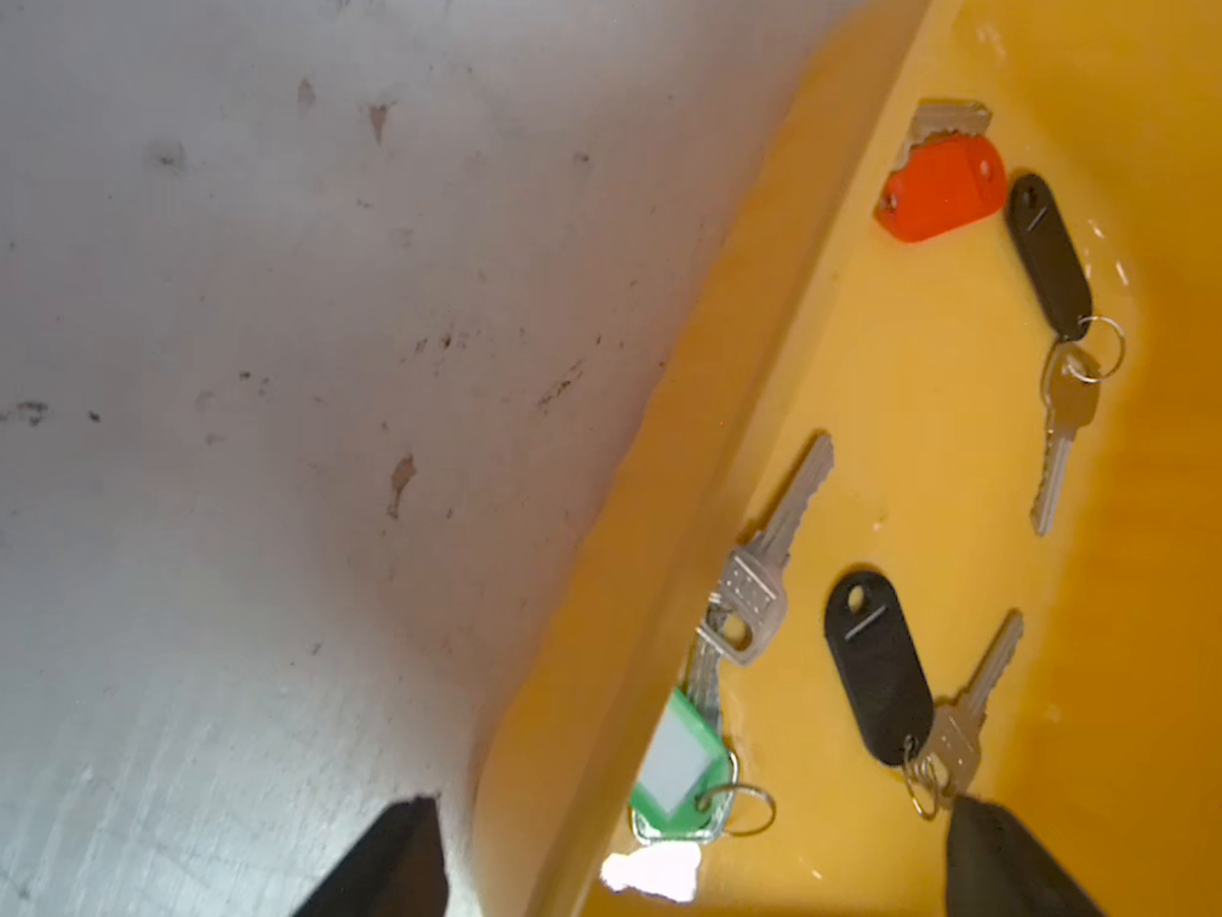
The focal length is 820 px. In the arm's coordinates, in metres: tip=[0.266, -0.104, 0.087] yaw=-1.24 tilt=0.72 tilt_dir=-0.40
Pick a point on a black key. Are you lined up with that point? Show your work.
Black key: pixel (1037, 228)
Spot straight below the gripper: (638, 809)
Gap right in the image ~ 0.152 m
Gap up in the image ~ 0.098 m
Image right, in the arm's axes = (cos(yaw), sin(yaw)) = (cos(-1.24), sin(-1.24)) = (0.325, -0.946)
Image up, in the arm's axes = (-sin(yaw), cos(yaw)) = (0.946, 0.325)
Move = gap right * image right + gap up * image up = 0.152 * (0.325, -0.946) + 0.098 * (0.946, 0.325) = (0.142, -0.112) m
Target = tip + move = (0.266, -0.104) + (0.142, -0.112) = (0.408, -0.216) m
Length of the move = sqrt(0.142**2 + (-0.112)**2) = 0.181 m
Lined up (within 0.02 m)? 0.181 >= 0.02, so no
